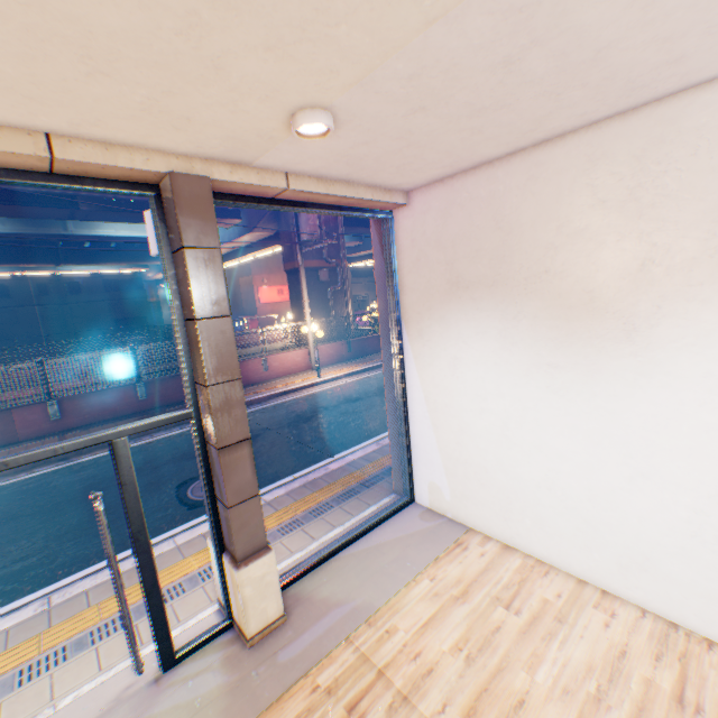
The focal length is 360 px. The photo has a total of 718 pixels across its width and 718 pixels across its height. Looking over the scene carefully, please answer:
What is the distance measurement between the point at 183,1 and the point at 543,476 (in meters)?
4.57

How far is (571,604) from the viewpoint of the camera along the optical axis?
3545 millimetres

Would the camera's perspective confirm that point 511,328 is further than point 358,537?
No

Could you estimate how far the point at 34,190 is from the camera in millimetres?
13852

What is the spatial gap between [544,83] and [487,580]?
4497 millimetres

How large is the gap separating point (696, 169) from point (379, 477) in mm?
5498

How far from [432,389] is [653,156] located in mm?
3147

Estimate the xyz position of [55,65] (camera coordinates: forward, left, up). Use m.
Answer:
(1.71, 1.45, 1.40)

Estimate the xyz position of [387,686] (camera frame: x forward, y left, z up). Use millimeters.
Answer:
(2971, -237, -2706)

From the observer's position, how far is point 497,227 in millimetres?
3785

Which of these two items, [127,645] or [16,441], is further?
[16,441]

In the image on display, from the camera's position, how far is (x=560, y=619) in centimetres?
339

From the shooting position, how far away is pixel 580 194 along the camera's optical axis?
318 centimetres

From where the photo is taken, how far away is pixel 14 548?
569 cm

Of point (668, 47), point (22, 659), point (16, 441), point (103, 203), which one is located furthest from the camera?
point (103, 203)

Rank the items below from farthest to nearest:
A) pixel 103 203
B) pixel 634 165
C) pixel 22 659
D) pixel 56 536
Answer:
pixel 103 203 > pixel 56 536 > pixel 22 659 > pixel 634 165

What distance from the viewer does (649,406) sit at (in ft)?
10.2

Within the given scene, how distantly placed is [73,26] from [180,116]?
775 mm

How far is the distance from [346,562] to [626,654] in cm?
277

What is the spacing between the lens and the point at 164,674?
324cm

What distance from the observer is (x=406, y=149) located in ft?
10.4

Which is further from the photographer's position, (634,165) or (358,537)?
(358,537)

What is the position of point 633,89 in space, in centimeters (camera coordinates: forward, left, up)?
(248, -190, 187)
